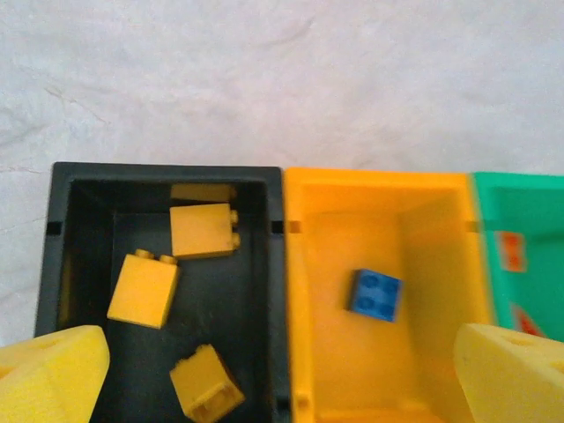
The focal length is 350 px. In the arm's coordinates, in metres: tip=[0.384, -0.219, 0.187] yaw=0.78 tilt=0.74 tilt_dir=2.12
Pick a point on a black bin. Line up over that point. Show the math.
Black bin: pixel (53, 203)
Spot straight below the gripper: (231, 320)
Offset right in the image ≈ -0.096 m
Offset up in the image ≈ 0.060 m
Image right, in the arm's axes = (cos(yaw), sin(yaw)) = (cos(0.78), sin(0.78)) = (0.711, 0.703)
Image up, in the arm's axes = (-sin(yaw), cos(yaw)) = (-0.703, 0.711)
Move = offset right × image right + offset up × image up = -0.096 × (0.711, 0.703) + 0.060 × (-0.703, 0.711) = (-0.110, -0.025) m
Goal = tip + move = (0.384, -0.219) + (-0.110, -0.025) = (0.274, -0.244) m
Length of the move = √((-0.110)² + (-0.025)²) = 0.113 m
Already lined up (within 0.02 m)? 0.113 ≥ 0.02, so no
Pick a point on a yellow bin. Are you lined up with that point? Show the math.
Yellow bin: pixel (379, 181)
Spot straight below the gripper: (231, 320)
Offset right in the image ≈ 0.079 m
Offset up in the image ≈ 0.081 m
Image right, in the arm's axes = (cos(yaw), sin(yaw)) = (cos(0.78), sin(0.78)) = (0.711, 0.703)
Image up, in the arm's axes = (-sin(yaw), cos(yaw)) = (-0.703, 0.711)
Move = offset right × image right + offset up × image up = 0.079 × (0.711, 0.703) + 0.081 × (-0.703, 0.711) = (-0.001, 0.113) m
Goal = tip + move = (0.384, -0.219) + (-0.001, 0.113) = (0.383, -0.106) m
Length of the move = √((-0.001)² + 0.113²) = 0.113 m
Lined up (within 0.02 m)? 0.113 ≥ 0.02, so no
